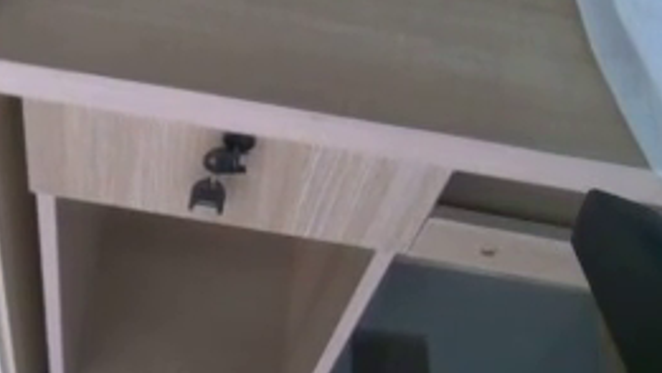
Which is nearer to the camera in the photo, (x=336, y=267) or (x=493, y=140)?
(x=493, y=140)

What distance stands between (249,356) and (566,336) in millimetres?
498

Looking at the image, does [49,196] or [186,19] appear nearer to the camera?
[186,19]

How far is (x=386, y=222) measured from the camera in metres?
0.603

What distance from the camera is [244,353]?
3.434 ft

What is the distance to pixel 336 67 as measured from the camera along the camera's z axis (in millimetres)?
537

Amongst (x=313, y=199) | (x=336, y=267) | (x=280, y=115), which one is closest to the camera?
(x=280, y=115)

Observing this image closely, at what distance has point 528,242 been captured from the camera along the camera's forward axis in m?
0.616

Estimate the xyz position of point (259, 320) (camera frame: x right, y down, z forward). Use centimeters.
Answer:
(-9.3, 17.5, 108.2)

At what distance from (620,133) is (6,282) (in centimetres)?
47.9

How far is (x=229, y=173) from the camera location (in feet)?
1.813

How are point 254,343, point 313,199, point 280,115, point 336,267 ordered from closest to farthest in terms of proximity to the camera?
point 280,115 → point 313,199 → point 336,267 → point 254,343

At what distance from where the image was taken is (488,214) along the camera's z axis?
23.96 inches

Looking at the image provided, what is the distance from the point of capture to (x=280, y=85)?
1.690 ft

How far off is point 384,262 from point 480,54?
182 millimetres

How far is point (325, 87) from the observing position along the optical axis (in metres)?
0.523

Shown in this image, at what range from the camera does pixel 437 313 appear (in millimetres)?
1262

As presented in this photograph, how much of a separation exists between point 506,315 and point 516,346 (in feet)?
0.159

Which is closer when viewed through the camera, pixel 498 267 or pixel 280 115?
pixel 280 115

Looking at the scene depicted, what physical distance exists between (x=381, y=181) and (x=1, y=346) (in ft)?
1.423

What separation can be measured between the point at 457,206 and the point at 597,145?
0.329 ft

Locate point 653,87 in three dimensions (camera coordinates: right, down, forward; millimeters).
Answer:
(183, -55, 543)

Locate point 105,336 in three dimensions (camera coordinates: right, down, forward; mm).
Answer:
(-280, 187, 1010)
